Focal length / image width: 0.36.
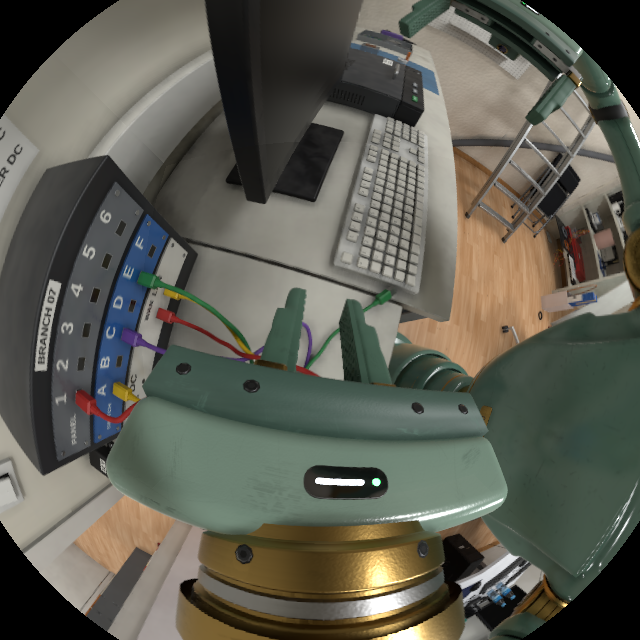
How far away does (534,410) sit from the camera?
196 millimetres

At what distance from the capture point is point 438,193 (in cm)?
39.0

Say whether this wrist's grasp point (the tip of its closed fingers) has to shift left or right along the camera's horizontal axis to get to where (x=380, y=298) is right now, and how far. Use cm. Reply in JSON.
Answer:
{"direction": "right", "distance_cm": 8.7}

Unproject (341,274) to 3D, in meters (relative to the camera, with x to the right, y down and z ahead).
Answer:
(0.033, -0.069, 0.342)

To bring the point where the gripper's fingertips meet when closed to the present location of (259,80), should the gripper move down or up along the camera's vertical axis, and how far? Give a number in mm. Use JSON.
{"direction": "up", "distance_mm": 150}

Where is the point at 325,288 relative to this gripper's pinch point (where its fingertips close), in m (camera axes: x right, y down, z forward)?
(0.006, -0.038, 0.184)

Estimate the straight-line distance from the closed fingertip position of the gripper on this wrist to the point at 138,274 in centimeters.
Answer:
20.3

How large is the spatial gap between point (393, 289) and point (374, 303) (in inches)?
1.54

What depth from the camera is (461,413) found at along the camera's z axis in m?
0.064

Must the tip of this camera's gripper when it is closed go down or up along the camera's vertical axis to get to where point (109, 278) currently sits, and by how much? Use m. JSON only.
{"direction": "up", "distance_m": 0.029}

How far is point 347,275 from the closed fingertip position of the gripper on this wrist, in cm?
20.3

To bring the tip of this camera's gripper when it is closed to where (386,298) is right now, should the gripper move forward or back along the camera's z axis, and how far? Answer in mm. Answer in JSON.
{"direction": "forward", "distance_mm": 179}

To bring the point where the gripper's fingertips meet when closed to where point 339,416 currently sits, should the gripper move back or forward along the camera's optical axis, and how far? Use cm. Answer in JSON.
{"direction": "back", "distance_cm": 9.6}

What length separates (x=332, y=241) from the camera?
0.346 metres

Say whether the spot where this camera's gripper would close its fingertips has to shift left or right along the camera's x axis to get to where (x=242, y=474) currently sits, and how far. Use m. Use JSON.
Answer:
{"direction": "left", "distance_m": 0.018}

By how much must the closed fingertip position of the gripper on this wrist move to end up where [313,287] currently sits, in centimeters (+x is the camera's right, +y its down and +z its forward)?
(-1.2, -3.9, 18.2)

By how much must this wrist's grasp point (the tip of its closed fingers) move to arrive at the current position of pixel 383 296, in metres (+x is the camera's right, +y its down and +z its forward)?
(0.092, -0.026, 0.175)

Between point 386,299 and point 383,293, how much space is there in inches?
0.41

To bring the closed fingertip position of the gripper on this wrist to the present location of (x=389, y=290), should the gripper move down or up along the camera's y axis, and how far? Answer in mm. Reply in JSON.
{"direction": "up", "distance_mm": 36}
